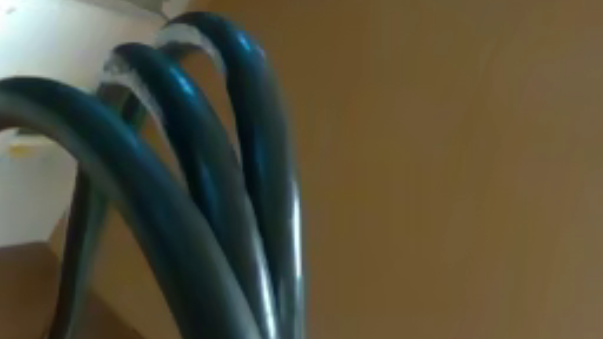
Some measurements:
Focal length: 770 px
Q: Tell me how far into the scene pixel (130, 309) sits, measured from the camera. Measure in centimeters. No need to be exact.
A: About 107 centimeters.
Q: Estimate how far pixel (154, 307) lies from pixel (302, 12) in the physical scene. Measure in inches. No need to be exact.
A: 18 inches or so.
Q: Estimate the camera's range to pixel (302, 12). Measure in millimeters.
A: 992 millimeters from the camera.
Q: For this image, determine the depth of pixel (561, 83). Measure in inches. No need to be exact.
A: 35 inches, roughly.
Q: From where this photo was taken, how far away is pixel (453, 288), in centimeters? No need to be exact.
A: Close to 92 centimeters.
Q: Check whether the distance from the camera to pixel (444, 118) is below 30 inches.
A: nope
